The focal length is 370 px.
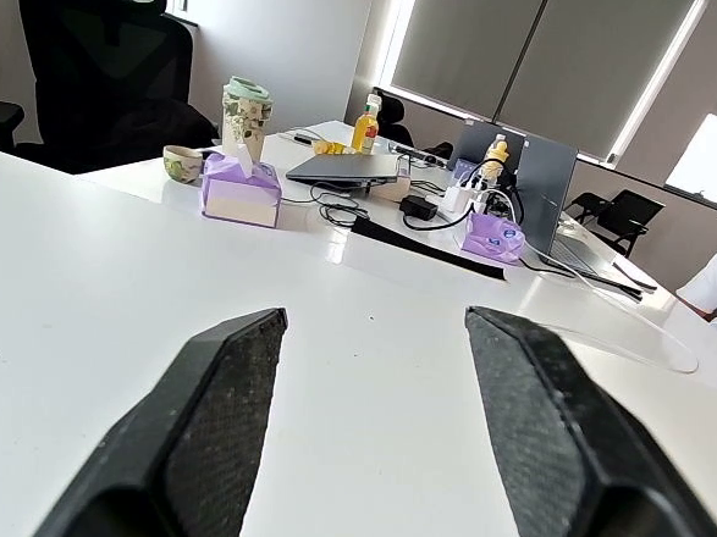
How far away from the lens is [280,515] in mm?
199

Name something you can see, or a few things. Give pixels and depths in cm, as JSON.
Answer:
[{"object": "purple tissue box", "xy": [241, 187], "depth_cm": 51.1}]

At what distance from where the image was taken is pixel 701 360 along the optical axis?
0.587 m

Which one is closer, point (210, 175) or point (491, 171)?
point (210, 175)

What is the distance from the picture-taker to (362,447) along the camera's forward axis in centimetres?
25.4

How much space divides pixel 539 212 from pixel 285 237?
60.1 cm

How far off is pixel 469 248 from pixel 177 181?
1.703 feet

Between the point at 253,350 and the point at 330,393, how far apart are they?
22.5 cm

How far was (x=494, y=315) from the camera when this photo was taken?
0.087 meters

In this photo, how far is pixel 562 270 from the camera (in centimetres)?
80.1

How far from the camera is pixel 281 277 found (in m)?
0.428

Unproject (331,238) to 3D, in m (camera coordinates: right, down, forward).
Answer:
(-0.041, -0.046, 0.580)

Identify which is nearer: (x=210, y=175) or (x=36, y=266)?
(x=36, y=266)

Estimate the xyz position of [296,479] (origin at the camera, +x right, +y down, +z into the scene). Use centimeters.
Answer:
(-3.8, 12.9, 22.0)

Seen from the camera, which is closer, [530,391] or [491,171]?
[530,391]

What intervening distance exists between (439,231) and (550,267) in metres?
0.254

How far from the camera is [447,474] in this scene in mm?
254

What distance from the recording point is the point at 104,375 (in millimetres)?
248
